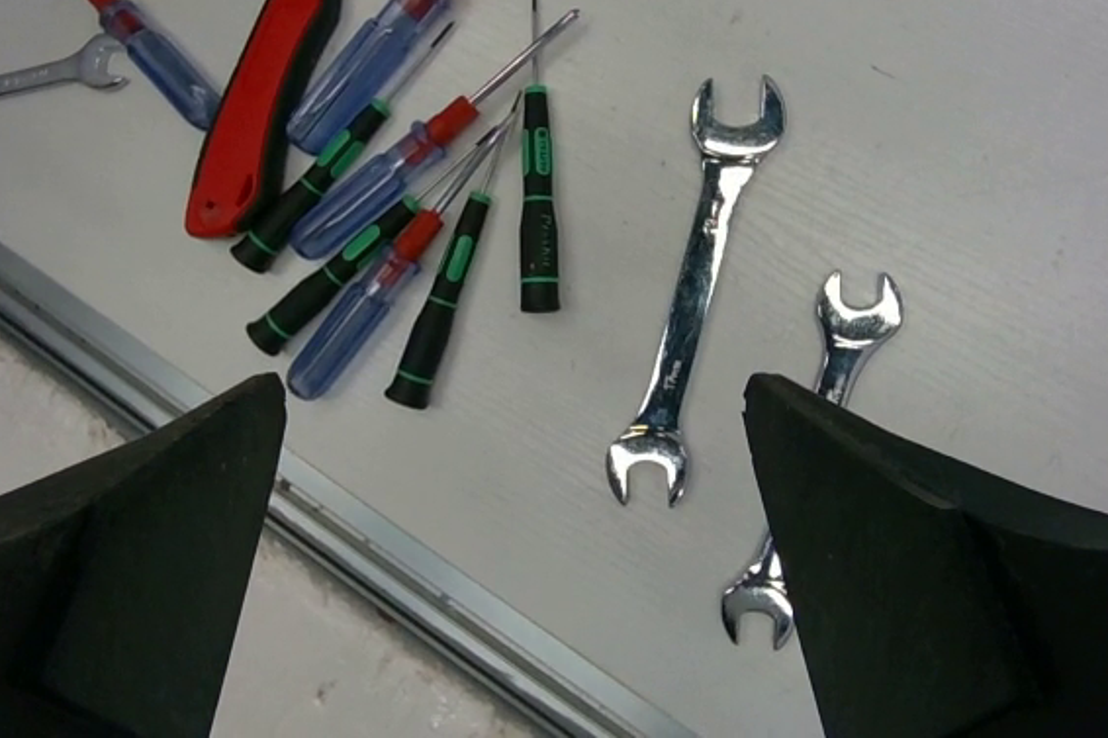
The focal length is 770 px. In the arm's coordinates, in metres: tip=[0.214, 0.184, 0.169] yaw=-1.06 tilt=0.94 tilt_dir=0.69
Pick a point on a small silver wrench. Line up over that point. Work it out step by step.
Small silver wrench: at (0, 87)
Spot straight below the gripper: (617, 361)
Offset right in the image ≈ -0.321 m
Offset up in the image ≈ 0.143 m
Image right, in the arm's axes = (cos(yaw), sin(yaw)) = (cos(-1.06), sin(-1.06)) = (0.489, -0.872)
Image up, in the arm's axes = (-sin(yaw), cos(yaw)) = (0.872, 0.489)
Move = offset right × image right + offset up × image up = -0.321 × (0.489, -0.872) + 0.143 × (0.872, 0.489) = (-0.032, 0.350) m
Target = tip + move = (0.214, 0.184) + (-0.032, 0.350) = (0.182, 0.534) m
Length of the move = √((-0.032)² + 0.350²) = 0.351 m
Lined up before moving (within 0.02 m)? 0.351 ≥ 0.02, so no
